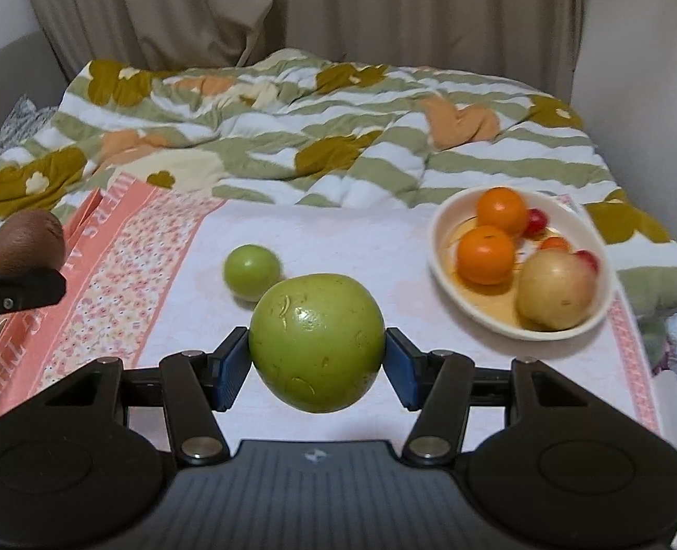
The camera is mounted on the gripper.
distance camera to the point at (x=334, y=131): 91.1 cm
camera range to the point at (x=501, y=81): 112.3 cm
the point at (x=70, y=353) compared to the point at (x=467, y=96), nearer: the point at (x=70, y=353)
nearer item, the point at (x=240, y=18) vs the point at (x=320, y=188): the point at (x=320, y=188)
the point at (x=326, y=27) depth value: 122.8 cm
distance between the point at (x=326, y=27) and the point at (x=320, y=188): 91.4 cm
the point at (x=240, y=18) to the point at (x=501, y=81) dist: 92.3 cm
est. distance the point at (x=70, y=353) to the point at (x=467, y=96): 114.5 cm
